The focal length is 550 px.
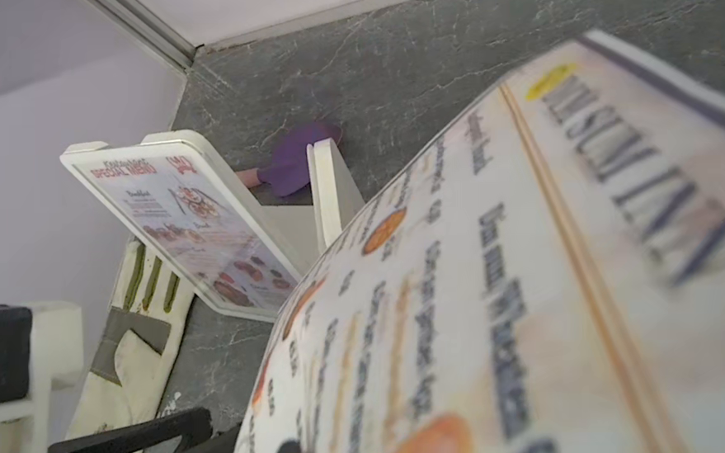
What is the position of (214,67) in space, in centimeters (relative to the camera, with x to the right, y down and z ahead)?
(-20.3, -20.4, 72.2)

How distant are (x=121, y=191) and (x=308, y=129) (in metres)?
0.222

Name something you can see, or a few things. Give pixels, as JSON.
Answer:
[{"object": "curled DIM SUM INN menu", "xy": [621, 323]}]

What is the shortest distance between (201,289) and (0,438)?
13.19 inches

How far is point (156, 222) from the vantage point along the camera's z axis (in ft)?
1.422

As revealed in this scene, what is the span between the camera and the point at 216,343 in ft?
1.788

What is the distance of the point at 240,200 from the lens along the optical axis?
1.150ft

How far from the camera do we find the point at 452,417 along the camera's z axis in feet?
0.234

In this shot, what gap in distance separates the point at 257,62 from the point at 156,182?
343 mm

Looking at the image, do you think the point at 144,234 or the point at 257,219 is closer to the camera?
the point at 257,219

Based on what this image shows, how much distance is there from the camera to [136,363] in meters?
0.585

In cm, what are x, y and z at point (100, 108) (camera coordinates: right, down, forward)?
(-34.9, -14.6, 69.2)

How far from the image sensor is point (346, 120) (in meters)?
0.561

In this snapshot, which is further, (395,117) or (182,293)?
(182,293)

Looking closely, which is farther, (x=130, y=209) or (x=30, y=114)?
(x=30, y=114)

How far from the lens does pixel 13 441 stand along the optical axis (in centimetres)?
19.0

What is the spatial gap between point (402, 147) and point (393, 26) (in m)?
0.142

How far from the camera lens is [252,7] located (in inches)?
26.05
